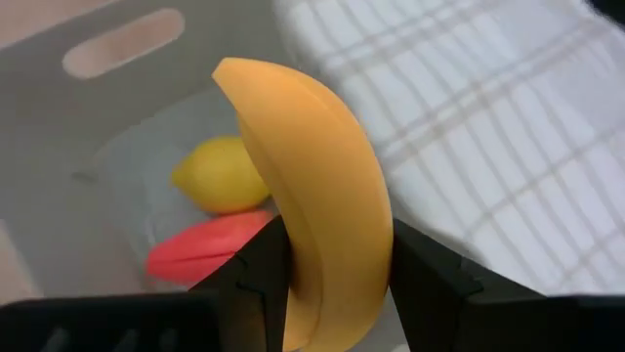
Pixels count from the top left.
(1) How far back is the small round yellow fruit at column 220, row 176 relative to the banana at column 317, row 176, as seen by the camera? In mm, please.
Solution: 79
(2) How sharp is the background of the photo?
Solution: Soft and blurry
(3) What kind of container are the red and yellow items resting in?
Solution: A grey bin
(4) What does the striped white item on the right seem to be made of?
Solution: It seems to be made of fabric.
